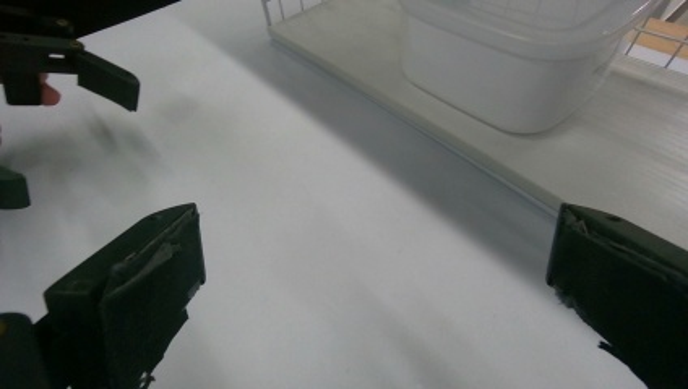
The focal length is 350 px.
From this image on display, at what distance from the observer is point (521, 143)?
0.706 ft

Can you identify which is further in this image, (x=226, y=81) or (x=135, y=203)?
(x=226, y=81)

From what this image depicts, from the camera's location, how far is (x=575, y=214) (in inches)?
3.20

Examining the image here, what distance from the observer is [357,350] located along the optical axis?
164 millimetres

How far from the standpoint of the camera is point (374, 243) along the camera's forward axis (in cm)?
19.8

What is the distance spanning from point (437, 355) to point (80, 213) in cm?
23.5

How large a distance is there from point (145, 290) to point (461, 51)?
7.83 inches

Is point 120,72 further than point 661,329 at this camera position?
Yes

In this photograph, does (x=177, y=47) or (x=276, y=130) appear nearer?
(x=276, y=130)

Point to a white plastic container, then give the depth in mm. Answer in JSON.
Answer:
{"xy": [518, 73], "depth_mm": 184}

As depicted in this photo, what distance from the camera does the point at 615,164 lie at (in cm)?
19.9

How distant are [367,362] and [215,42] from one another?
33.3 cm

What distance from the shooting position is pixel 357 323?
17.2 centimetres

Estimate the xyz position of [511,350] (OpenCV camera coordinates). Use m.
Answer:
(0.076, 0.071, 0.158)

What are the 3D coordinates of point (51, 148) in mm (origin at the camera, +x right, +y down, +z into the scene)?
(-228, -36, 273)

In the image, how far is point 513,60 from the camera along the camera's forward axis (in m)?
0.18

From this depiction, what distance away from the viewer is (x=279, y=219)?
0.21 meters

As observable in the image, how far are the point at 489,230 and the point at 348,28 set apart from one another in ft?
0.74
